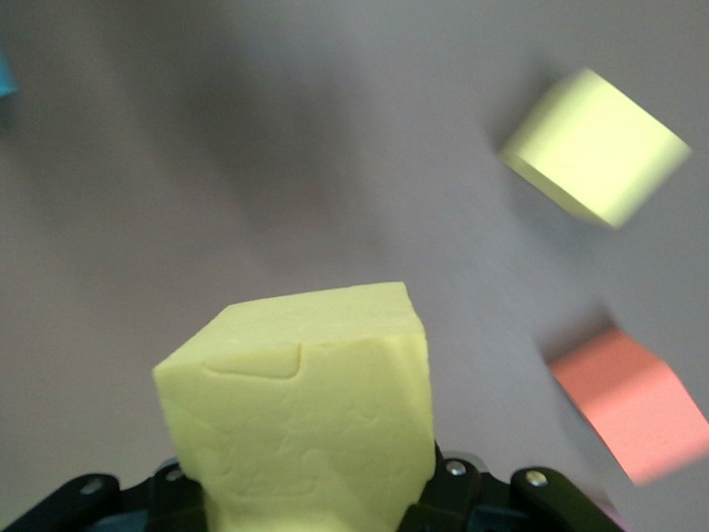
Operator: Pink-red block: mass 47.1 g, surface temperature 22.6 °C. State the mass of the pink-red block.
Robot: 47.1 g
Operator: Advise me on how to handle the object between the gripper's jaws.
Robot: Hold it with a gentle, even grip, since its surface already has dents and creases.
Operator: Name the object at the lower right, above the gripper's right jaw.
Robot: It is a pink-red block.
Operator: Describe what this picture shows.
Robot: A black gripper holds a pale yellow block above a plain grey surface, with another yellow block, a pink-red block and a bit of something blue around it.
Operator: Looking at this photo, what's the depth of pixel (304, 372)? In inches, please. Digits only.
Robot: 4
Operator: Guess how far the yellow block located at (305, 417) is from the lens. In inches, please. Digits only.
Robot: 4
